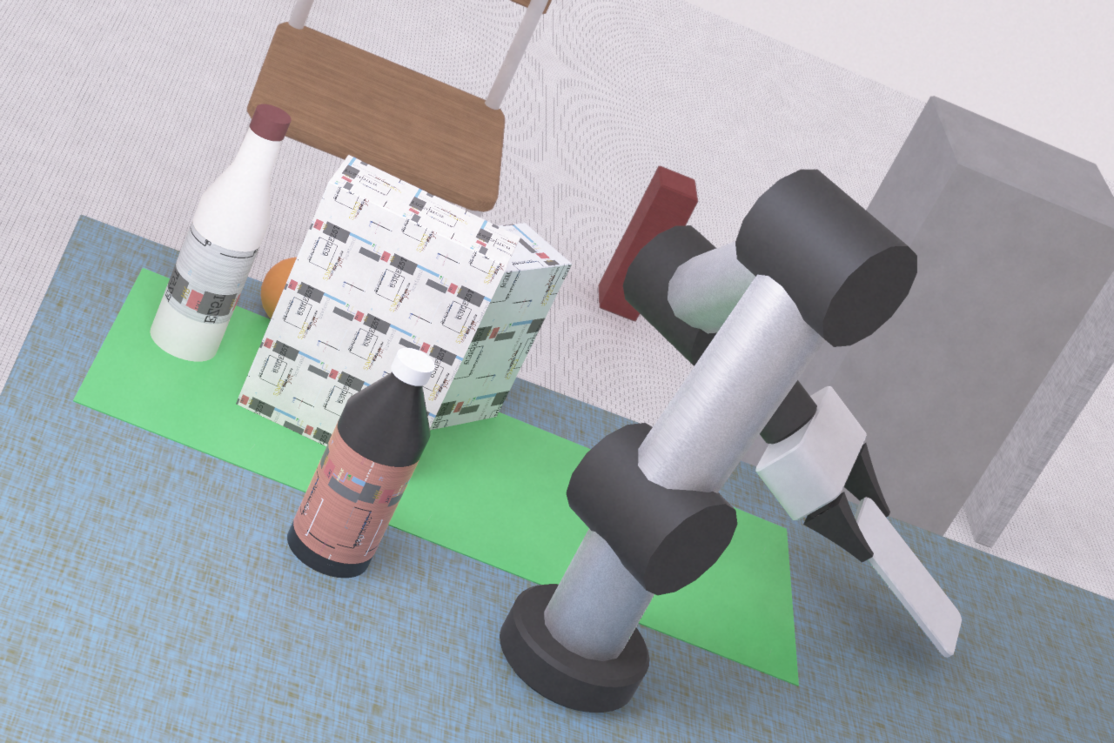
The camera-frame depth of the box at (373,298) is 169 centimetres.
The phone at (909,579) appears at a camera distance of 186 centimetres.
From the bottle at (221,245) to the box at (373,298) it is 14 centimetres.
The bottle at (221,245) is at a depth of 172 centimetres.
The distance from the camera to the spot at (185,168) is 412 centimetres.
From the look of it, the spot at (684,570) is 156 centimetres from the camera.
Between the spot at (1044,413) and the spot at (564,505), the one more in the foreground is the spot at (564,505).
